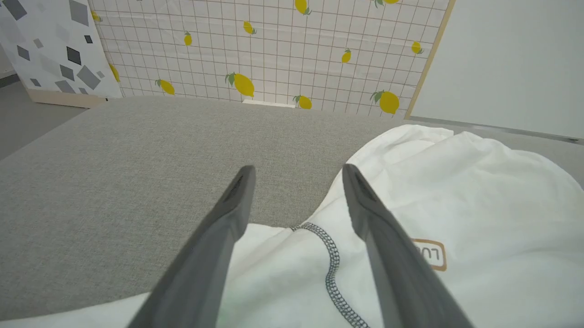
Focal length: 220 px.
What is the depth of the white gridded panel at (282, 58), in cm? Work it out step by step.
Physical size ~ 127.0 cm
Edges: (107, 58), (429, 58)
Size in pixels = 429 - 107 = 322 px
Depth = focal length * physical size / size in pixels = 220 * 127.0 / 322 = 86.8 cm
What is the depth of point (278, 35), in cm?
79.3
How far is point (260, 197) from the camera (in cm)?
22.8
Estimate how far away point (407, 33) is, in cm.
74.6
